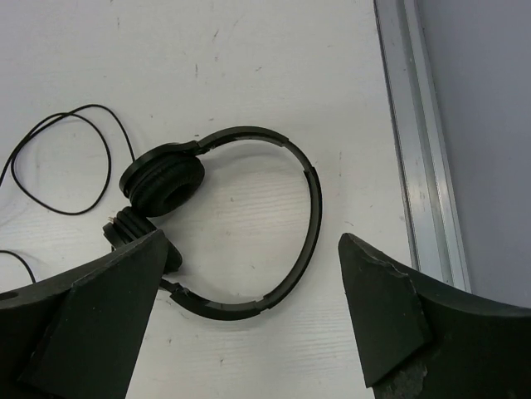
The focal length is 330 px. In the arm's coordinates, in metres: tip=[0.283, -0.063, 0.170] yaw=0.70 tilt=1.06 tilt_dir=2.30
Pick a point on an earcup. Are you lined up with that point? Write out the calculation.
Earcup: pixel (164, 183)
Spot straight below the gripper: (267, 251)
Offset right in the picture: about -0.083 m
Offset up in the picture: about 0.053 m
Picture right, in the arm's axes = (cos(yaw), sin(yaw)) = (cos(0.70), sin(0.70)) = (0.765, 0.644)
Picture up, in the arm's axes = (-sin(yaw), cos(yaw)) = (-0.644, 0.765)
Move = offset right * picture right + offset up * picture up = -0.083 * (0.765, 0.644) + 0.053 * (-0.644, 0.765) = (-0.098, -0.013) m
New position = tip + move = (0.283, -0.063) + (-0.098, -0.013) = (0.185, -0.076) m
Length of the move = sqrt((-0.098)^2 + (-0.013)^2) = 0.099 m
Lined up (within 0.02 m)? 0.099 >= 0.02, so no
